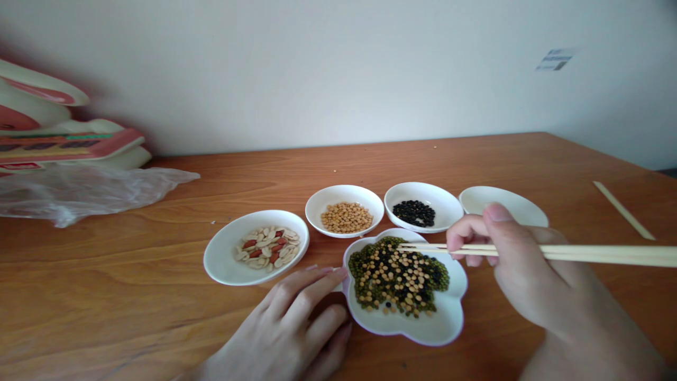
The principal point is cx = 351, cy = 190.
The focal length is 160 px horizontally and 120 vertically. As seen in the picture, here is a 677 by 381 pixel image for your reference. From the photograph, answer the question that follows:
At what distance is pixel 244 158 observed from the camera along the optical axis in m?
0.438

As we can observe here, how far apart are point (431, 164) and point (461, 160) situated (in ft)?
0.264

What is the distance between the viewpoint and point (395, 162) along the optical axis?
0.424 m

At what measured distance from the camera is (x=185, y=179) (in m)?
0.344

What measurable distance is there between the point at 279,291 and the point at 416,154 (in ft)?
1.502

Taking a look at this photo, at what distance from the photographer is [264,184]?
36.3cm

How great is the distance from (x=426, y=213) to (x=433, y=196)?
0.041 m

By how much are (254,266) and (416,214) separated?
0.265 meters

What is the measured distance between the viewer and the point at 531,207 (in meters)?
0.250

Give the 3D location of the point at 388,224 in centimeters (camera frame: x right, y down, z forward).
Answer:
(6.2, 7.5, 27.5)

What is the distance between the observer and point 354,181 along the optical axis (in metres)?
0.372

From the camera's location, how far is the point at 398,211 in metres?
0.296

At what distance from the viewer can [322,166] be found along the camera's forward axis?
412mm

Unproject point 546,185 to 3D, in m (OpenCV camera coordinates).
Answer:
(0.419, -0.016, 0.352)

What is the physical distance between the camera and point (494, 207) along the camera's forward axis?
12.4 cm

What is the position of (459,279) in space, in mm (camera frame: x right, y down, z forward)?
(136, 147, 205)
